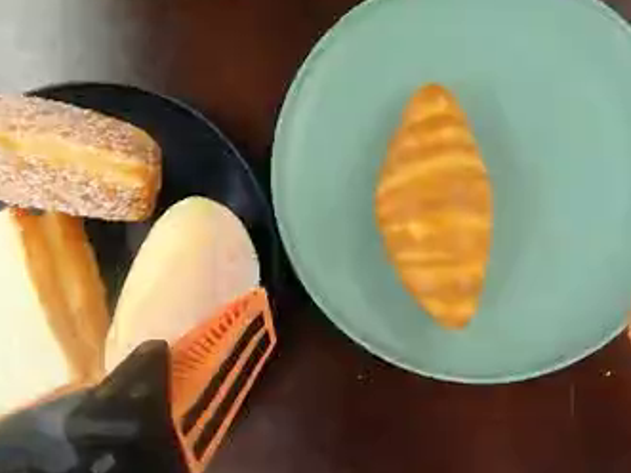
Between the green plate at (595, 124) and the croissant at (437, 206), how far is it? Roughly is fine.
approx. 12 centimeters
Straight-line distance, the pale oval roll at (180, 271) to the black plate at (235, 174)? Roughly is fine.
approx. 8 centimeters
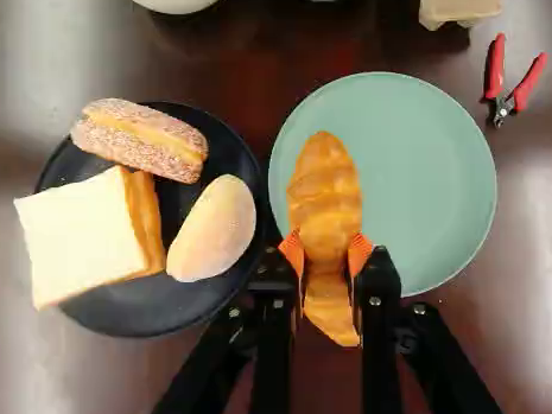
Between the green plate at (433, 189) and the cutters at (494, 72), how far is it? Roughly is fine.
approx. 17 centimeters
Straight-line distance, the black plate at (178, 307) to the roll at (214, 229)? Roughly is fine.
approx. 11 centimeters
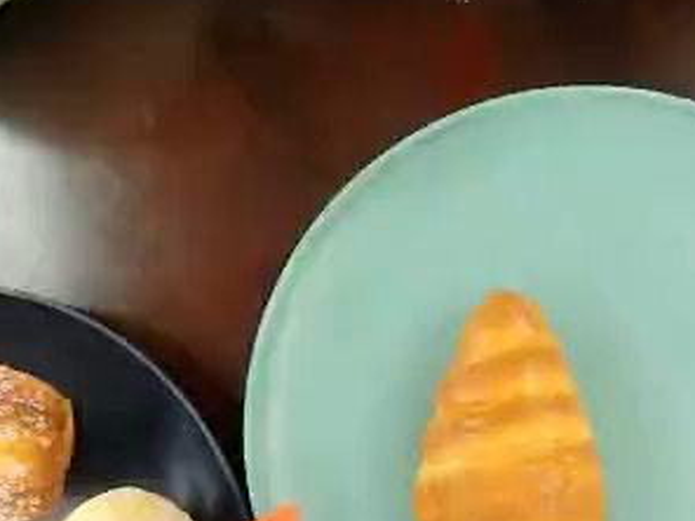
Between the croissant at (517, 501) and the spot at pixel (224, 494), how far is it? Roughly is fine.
approx. 12 centimeters
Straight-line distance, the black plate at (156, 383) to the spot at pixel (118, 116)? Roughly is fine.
approx. 12 centimeters
